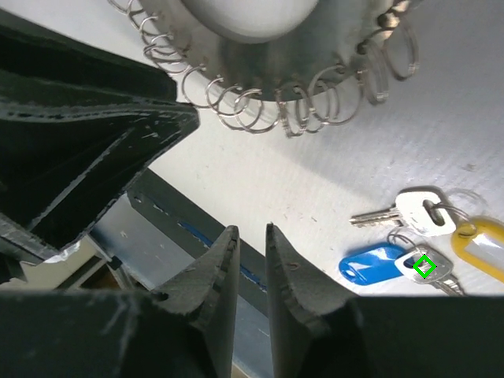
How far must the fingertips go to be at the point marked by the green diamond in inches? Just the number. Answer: 3.7
